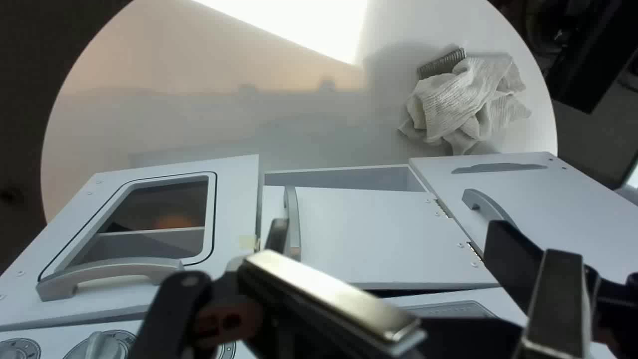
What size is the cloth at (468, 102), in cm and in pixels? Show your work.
True size ≈ 21.5 cm
Opposite edges: (405, 134), (520, 78)
Apparent size = √((520 - 405)² + (134 - 78)²) = 128 px
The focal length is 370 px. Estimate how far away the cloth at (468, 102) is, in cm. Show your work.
Depth = focal length × true size / apparent size = 370 × 21.5 / 128 = 62.1 cm
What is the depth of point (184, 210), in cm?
54.5
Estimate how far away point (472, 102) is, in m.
0.581
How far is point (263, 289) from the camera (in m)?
0.101
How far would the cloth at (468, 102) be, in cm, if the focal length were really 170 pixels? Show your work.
Depth = focal length × true size / apparent size = 170 × 21.5 / 128 = 28.6 cm
